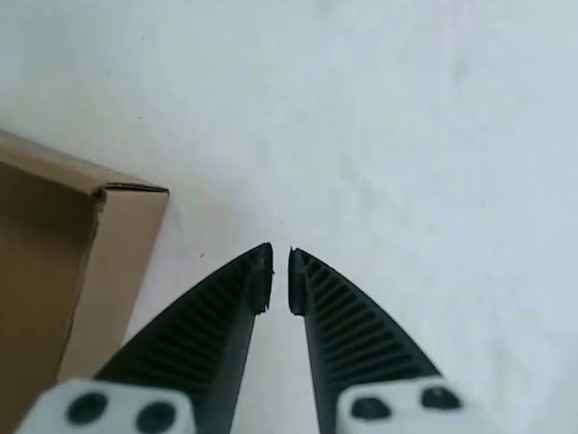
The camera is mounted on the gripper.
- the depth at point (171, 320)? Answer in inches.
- 3.9 inches
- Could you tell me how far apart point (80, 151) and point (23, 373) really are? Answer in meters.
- 0.094 meters
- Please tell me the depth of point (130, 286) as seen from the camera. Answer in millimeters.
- 157 millimeters
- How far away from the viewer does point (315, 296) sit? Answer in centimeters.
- 11.2 centimeters
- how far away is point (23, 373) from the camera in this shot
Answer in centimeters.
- 17.6 centimeters
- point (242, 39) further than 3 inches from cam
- Yes
